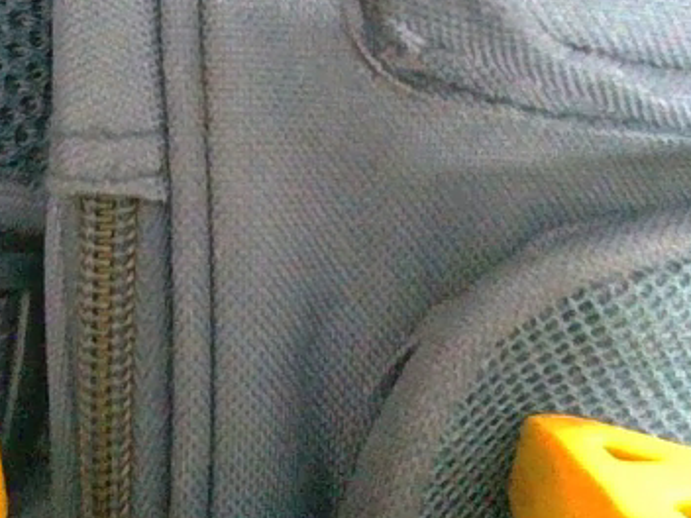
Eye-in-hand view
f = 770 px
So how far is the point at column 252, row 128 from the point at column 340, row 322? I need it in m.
About 0.026 metres.
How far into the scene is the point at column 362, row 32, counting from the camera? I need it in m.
About 0.091 metres.
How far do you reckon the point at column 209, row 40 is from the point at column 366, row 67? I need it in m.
About 0.019 metres.
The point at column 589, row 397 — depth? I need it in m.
About 0.093 metres.
